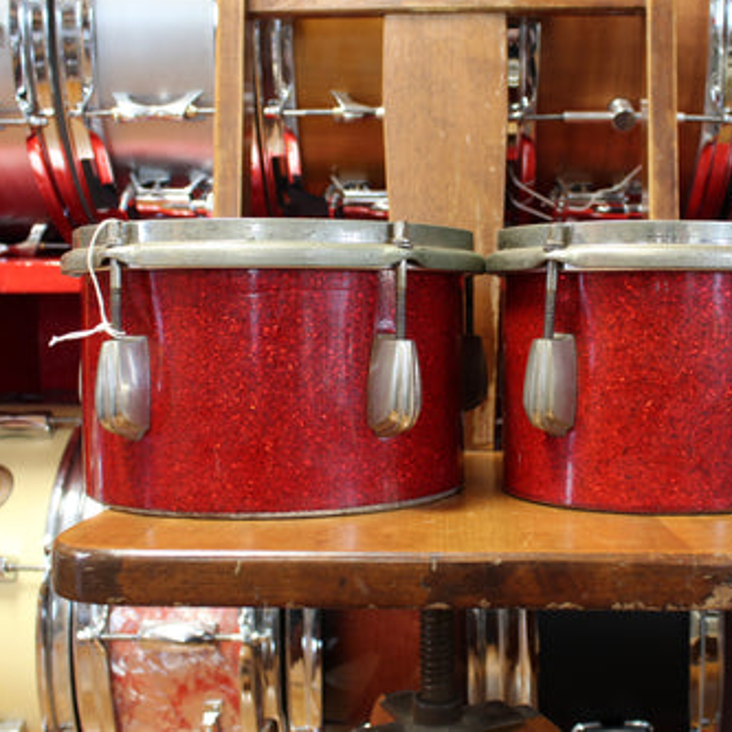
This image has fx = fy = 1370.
**From the camera's point of view, which is nearer: the drum lug casing at [124, 385] or pixel [108, 16]?
Options: pixel [108, 16] | the drum lug casing at [124, 385]**
the drum lug casing at [124, 385]

**Would you say pixel [392, 315] lies more than 1 m from where the camera is?
Options: Yes | No**
No

**How much distance separates the camera from the red sparkle bongo drum at [271, 363]?
Options: 1.349 m | 0.719 m | 2.530 m**
0.719 m

